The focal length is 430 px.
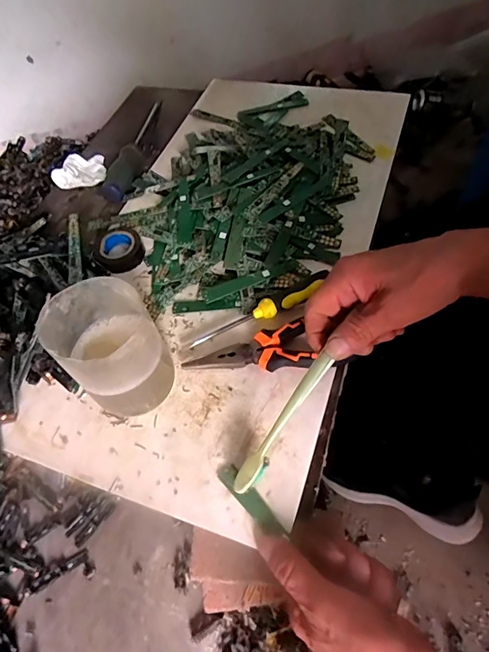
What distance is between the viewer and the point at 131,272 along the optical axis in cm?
45.8

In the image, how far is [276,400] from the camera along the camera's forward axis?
365 mm

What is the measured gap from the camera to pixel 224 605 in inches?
24.37

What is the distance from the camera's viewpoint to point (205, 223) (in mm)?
472

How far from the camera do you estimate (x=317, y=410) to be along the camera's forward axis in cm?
36.1

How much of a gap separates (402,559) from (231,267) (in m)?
0.542

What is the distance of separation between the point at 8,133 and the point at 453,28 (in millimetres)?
1148

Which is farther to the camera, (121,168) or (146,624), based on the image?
(146,624)

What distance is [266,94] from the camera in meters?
0.613

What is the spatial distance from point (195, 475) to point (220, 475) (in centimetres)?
2.0

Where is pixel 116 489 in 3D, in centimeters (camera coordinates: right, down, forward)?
(-10.0, 12.8, 33.6)

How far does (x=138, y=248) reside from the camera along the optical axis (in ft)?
1.522

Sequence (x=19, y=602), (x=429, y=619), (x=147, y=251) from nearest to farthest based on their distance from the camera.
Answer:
(x=147, y=251) < (x=429, y=619) < (x=19, y=602)

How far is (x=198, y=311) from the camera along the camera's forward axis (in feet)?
1.389

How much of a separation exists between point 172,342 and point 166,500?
143 millimetres

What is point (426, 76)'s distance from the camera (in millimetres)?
1083

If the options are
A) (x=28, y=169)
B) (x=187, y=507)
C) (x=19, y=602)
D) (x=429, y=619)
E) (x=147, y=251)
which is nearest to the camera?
(x=187, y=507)

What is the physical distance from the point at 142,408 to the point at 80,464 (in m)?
0.068

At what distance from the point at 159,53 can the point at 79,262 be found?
853 mm

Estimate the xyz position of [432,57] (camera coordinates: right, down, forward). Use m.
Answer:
(0.457, -0.651, 1.045)

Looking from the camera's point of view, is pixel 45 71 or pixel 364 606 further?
pixel 45 71

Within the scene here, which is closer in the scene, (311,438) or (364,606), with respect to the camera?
(364,606)

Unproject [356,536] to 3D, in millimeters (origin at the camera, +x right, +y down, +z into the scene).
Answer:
(178, 336, 688)
